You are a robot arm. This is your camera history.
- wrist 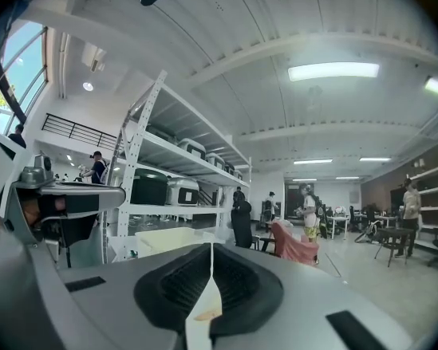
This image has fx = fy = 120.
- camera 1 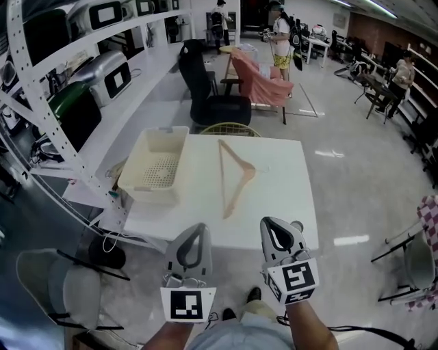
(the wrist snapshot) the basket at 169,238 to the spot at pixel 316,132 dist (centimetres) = 315
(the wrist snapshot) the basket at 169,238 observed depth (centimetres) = 62
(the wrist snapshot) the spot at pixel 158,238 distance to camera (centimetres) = 56
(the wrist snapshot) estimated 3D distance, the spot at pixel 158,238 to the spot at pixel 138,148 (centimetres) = 50
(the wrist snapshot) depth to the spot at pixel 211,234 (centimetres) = 64
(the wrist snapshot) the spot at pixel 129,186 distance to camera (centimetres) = 52
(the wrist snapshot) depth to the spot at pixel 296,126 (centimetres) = 241
